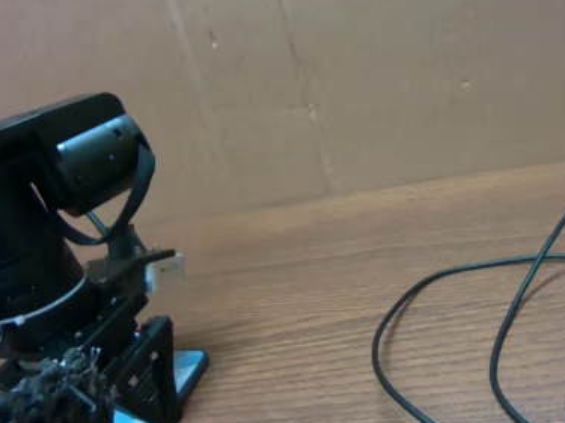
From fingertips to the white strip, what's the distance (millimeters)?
Roughly 276mm.
